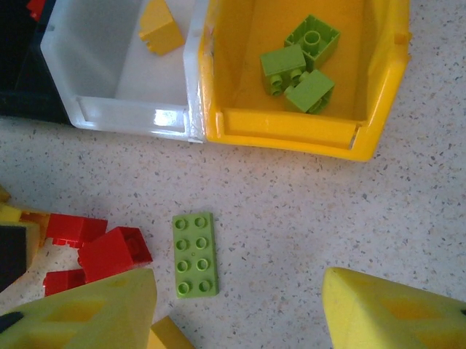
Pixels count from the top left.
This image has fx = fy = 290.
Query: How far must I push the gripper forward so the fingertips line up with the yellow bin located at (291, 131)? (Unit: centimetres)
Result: 12.5 cm
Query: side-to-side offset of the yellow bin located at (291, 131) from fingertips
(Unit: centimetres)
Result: right by 3.8 cm
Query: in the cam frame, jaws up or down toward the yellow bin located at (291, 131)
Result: up
